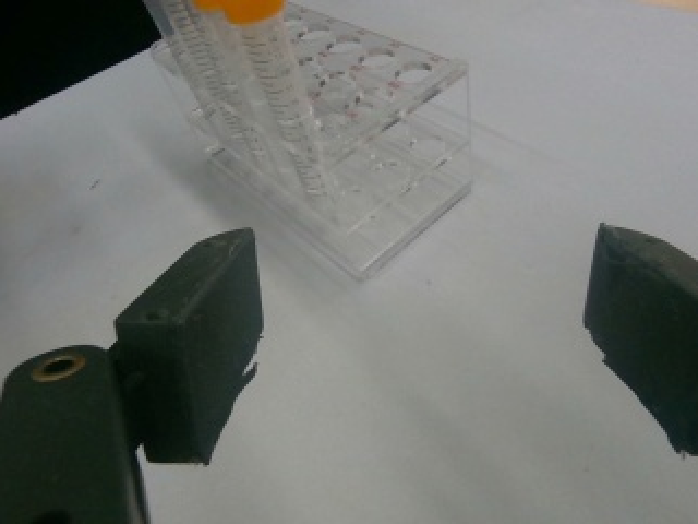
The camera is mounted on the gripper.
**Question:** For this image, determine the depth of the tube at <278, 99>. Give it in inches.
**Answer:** 7.3

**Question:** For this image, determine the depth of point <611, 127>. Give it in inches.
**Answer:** 9.9

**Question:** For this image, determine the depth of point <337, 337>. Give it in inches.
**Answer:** 8.2

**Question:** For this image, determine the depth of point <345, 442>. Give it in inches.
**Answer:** 7.1

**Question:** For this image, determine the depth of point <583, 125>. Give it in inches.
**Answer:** 10.2

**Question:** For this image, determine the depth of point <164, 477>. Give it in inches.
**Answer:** 7.4

